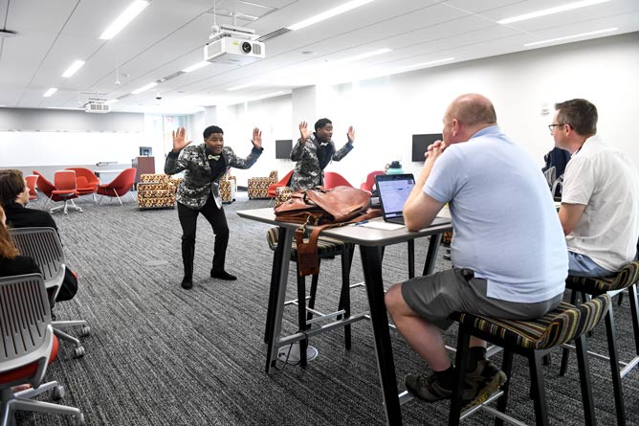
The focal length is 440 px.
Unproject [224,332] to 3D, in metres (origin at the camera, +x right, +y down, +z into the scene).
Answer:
(-0.66, 0.83, 3.06)

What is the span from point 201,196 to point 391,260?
7.50ft

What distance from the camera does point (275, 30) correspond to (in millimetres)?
6031

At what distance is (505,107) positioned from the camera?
7961 mm

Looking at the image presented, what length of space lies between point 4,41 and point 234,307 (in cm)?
612

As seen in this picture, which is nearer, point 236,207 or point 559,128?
point 559,128

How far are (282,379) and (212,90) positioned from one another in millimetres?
10782

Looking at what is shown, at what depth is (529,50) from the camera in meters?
7.50

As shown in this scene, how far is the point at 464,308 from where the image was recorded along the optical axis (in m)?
1.62

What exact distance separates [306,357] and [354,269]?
2204 millimetres

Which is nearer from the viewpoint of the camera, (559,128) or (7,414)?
(7,414)

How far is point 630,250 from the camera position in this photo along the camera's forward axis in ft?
6.93

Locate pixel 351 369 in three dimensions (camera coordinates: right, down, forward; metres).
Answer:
(0.18, 0.90, 2.51)

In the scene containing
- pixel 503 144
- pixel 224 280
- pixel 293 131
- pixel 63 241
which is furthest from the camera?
pixel 293 131

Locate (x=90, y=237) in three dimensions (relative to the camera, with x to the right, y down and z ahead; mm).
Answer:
(-3496, 379, 6680)

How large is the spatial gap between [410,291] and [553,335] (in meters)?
0.52

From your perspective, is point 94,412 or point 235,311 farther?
point 235,311

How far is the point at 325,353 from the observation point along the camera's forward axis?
8.92 ft

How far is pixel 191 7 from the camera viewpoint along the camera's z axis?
5078 mm

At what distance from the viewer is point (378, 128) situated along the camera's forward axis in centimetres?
1020

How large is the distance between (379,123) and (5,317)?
365 inches

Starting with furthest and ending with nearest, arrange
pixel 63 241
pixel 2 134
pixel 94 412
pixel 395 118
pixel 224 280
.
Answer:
1. pixel 2 134
2. pixel 395 118
3. pixel 63 241
4. pixel 224 280
5. pixel 94 412

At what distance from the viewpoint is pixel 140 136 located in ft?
59.2
